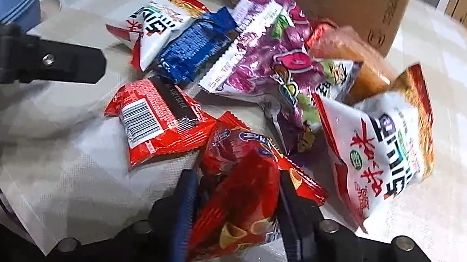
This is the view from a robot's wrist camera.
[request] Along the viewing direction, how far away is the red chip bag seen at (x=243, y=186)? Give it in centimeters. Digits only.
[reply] 9.9
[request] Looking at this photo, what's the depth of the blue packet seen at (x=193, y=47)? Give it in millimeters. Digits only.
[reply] 187
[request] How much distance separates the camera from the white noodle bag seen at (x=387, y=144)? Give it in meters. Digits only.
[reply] 0.125
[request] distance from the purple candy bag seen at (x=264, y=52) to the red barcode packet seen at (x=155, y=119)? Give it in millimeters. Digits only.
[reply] 91
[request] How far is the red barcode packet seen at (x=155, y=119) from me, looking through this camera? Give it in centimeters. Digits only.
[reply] 16.6
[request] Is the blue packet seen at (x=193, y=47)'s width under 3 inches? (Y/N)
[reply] Y
